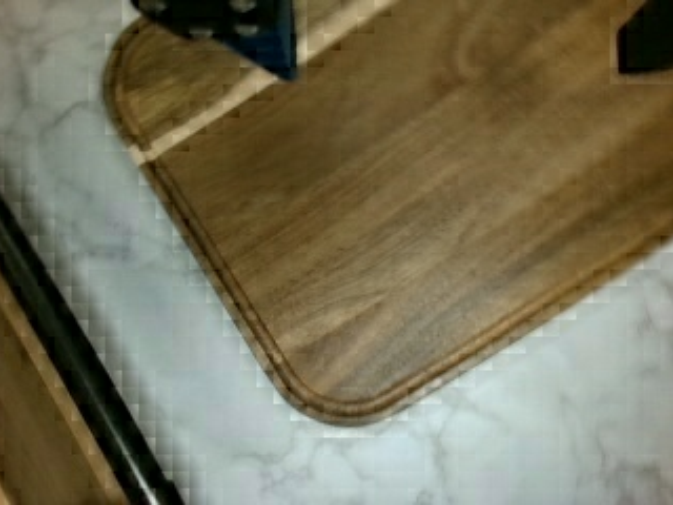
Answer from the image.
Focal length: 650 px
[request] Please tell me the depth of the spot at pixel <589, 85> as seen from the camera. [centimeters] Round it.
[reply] 42
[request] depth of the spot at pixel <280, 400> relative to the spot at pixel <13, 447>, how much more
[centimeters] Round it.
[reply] 9
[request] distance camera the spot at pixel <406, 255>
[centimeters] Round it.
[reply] 41
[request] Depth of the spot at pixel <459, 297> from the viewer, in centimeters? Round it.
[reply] 41
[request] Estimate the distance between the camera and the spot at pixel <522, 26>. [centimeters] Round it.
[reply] 43
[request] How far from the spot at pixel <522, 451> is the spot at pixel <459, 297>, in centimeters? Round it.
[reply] 10
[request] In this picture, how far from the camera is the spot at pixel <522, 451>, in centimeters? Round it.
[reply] 41
